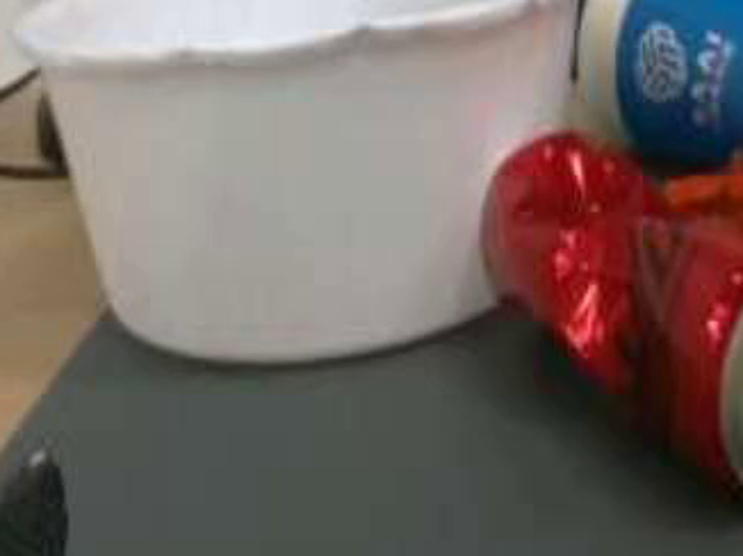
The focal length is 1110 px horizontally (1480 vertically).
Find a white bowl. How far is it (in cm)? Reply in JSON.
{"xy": [290, 119], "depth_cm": 35.0}
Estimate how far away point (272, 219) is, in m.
0.365
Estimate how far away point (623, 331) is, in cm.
31.6
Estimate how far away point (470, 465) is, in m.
0.324
